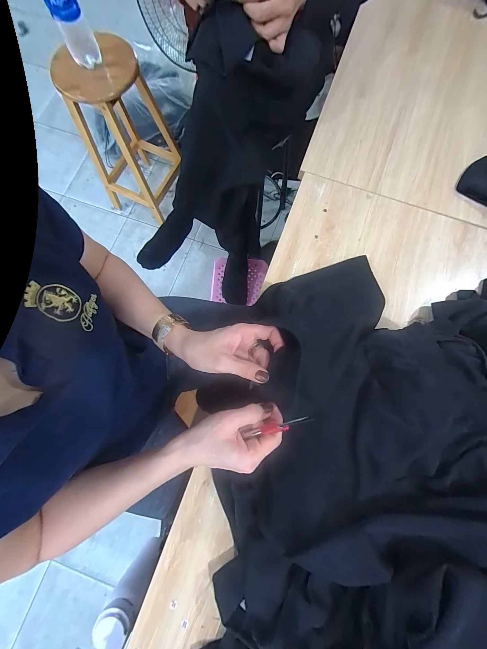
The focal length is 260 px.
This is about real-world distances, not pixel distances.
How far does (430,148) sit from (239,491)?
0.823 m

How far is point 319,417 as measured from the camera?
1.272 ft

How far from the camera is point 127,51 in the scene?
32.13 inches

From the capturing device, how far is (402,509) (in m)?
0.309

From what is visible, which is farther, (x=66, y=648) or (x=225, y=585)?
(x=66, y=648)

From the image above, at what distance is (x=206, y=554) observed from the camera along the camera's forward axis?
0.422 m

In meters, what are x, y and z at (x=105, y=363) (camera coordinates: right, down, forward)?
(-0.151, 0.043, 0.281)

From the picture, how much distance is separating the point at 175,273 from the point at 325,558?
1.280m

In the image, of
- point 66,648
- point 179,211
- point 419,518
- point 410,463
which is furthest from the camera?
point 66,648

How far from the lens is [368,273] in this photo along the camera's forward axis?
51.8 cm

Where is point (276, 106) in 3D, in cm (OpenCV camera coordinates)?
(7.4, -48.7, 57.3)

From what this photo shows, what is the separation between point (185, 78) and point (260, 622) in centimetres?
190.4

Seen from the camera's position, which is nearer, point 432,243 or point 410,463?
point 410,463

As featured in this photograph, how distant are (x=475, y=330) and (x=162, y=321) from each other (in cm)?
51.6

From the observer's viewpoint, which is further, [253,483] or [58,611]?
[58,611]

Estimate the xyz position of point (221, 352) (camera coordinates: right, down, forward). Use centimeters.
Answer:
(-2.6, 3.2, 29.2)

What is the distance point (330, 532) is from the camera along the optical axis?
1.031 feet

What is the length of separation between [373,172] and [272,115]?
276 mm

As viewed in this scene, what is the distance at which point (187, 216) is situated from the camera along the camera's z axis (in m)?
0.771

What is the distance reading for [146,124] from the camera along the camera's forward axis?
126.3cm

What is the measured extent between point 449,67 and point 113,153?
142.5cm

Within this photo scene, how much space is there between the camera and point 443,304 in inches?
19.04

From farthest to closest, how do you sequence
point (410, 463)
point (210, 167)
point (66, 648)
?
point (66, 648) → point (210, 167) → point (410, 463)
